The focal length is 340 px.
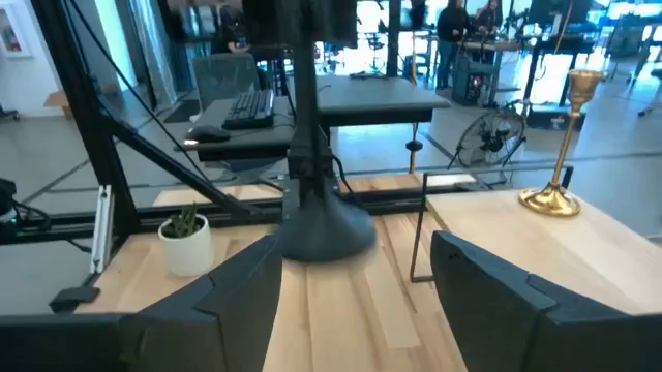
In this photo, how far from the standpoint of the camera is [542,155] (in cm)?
307.4

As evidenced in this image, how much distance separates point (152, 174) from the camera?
302.0cm

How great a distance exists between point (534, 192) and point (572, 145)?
3559 millimetres

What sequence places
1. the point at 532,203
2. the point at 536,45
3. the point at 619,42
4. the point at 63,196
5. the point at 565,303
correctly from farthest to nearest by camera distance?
the point at 619,42, the point at 536,45, the point at 63,196, the point at 532,203, the point at 565,303

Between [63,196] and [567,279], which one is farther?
[63,196]

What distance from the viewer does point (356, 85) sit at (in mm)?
1195

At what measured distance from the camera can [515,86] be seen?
14.136 ft

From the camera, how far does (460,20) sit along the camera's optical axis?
436.2cm

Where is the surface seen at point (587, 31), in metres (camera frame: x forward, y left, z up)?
(3.765, -2.941, 1.774)

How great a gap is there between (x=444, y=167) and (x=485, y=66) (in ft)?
7.622

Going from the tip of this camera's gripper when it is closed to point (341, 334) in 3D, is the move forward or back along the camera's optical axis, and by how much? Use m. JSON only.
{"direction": "forward", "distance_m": 0.318}

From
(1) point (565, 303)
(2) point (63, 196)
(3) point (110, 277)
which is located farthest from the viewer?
(2) point (63, 196)

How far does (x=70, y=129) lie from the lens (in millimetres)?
4461

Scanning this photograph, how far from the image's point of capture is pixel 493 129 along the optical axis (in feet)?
8.310

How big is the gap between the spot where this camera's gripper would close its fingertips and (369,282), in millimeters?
425

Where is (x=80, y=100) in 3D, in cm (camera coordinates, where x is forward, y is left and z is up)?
(52.8, 39.5, 13.8)

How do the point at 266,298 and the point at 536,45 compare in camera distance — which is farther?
the point at 536,45

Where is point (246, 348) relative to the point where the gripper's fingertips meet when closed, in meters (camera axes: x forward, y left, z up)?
(-0.038, 0.028, -0.016)

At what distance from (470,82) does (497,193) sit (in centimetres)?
462.3

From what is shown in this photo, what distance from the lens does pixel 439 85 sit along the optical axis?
4.944 m

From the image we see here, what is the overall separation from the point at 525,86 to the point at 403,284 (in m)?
4.562

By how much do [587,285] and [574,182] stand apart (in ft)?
9.328

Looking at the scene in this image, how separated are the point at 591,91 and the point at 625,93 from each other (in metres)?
6.015

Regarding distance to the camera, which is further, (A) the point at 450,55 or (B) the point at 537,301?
(A) the point at 450,55

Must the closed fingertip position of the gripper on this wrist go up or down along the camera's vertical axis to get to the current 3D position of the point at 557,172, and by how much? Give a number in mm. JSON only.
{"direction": "up", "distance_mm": 37}

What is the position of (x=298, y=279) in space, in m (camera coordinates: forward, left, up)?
(0.521, 0.046, -0.143)

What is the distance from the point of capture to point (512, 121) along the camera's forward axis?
2649mm
